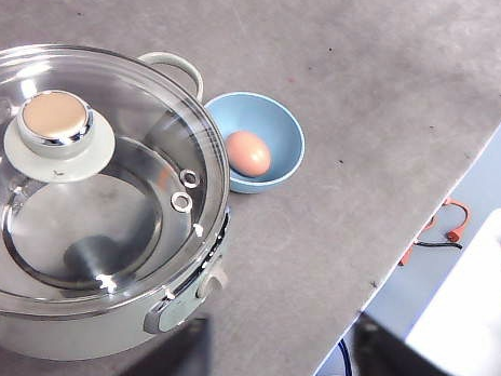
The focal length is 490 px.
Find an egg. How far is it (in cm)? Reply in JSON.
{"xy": [247, 152], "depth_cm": 52.5}
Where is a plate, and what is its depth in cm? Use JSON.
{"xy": [289, 131], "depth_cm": 54.7}
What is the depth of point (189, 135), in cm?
41.9
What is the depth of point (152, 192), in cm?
47.2
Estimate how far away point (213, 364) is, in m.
0.46
